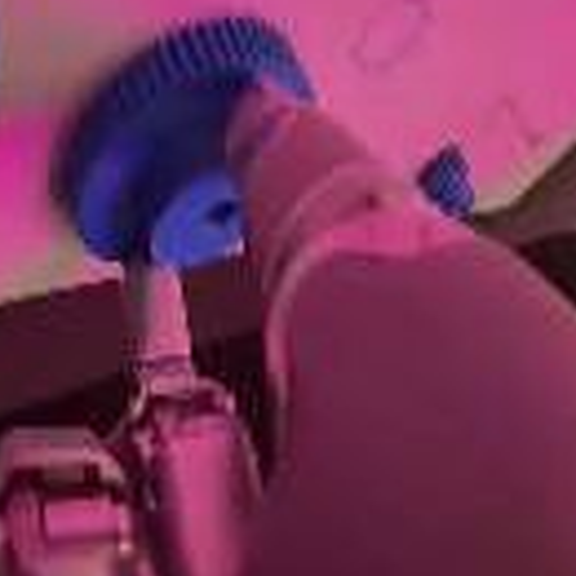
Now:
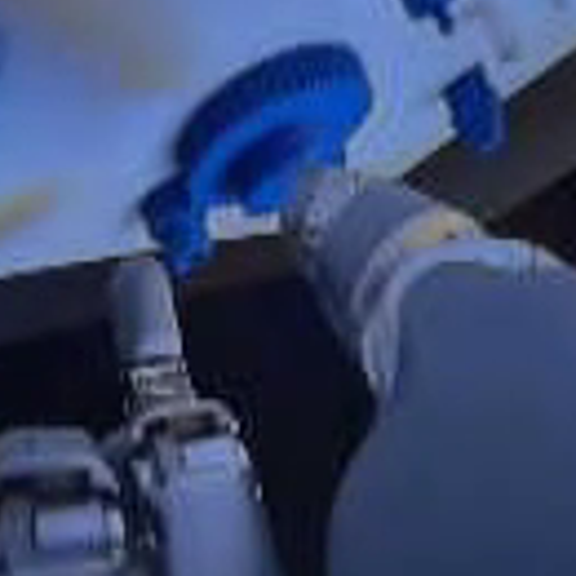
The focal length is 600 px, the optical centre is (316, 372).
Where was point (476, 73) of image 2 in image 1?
out of view
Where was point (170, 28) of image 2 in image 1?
[494, 21]
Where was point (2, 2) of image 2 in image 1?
out of view
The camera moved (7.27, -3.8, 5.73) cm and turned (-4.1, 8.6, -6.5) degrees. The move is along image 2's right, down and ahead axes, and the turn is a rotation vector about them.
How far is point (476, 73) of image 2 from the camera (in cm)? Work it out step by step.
Match in image 1: out of view, so can't triangulate
Depth by eye ≈ 21.8 cm
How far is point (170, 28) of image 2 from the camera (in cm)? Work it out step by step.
Match in image 1: (494, 21)
Lens distortion: too large to triangulate
Depth by eye ≈ 11.8 cm
